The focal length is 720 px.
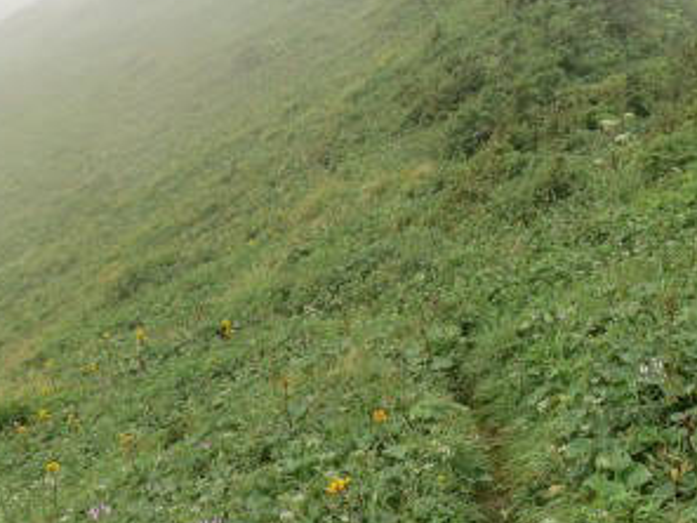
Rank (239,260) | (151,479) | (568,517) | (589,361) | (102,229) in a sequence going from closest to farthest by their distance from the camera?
1. (568,517)
2. (589,361)
3. (151,479)
4. (239,260)
5. (102,229)

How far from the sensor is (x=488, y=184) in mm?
10811

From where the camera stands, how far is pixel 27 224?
25004mm

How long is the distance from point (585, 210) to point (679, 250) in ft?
7.84

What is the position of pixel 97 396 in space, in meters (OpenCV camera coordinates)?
(-3.25, 1.73, 10.69)

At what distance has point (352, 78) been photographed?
67.0ft

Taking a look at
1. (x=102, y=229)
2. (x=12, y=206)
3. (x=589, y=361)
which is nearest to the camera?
(x=589, y=361)

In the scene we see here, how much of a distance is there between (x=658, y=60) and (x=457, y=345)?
26.9 ft

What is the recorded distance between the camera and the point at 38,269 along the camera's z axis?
20.5m

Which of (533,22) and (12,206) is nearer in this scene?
(533,22)

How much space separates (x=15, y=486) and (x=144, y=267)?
734cm

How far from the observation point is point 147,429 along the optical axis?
8.77m

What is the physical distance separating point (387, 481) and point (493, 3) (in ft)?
47.3

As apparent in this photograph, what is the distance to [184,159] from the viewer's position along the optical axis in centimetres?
2280

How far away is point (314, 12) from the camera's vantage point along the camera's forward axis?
101ft

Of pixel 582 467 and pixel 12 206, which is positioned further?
pixel 12 206

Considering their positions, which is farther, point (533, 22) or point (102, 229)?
point (102, 229)

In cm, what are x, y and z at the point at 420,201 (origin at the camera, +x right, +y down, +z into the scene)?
(120, -101, 1172)

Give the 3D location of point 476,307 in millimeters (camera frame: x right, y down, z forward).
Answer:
(1444, 495, 7962)

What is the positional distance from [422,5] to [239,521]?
20.0 meters

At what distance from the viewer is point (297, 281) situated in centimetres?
1116

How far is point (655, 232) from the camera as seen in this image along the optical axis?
726cm

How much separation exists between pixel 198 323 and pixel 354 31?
16.6 m
